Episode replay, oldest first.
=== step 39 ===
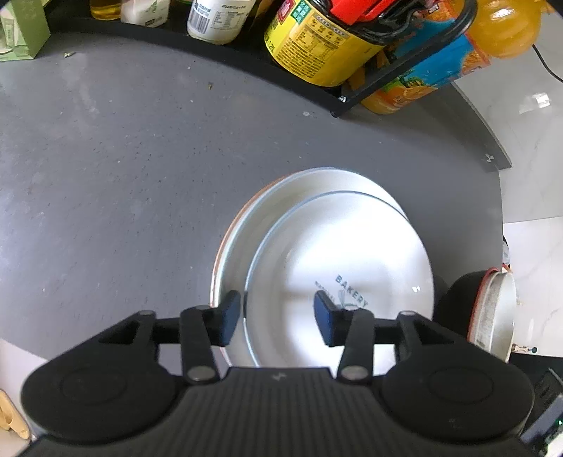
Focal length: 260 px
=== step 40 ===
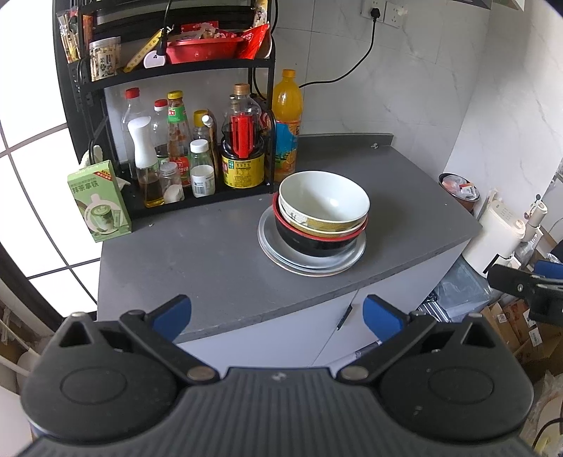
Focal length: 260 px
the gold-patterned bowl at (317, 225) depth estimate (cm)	38.4
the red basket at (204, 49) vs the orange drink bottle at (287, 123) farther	orange drink bottle
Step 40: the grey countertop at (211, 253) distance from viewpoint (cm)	49.2
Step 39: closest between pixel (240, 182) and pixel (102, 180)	pixel (102, 180)
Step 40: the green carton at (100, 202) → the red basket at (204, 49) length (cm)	36.0
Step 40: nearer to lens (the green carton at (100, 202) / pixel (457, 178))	green carton at (100, 202)
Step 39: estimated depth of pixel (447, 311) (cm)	28.5
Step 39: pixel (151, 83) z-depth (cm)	18.4
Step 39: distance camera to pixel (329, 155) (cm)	25.8
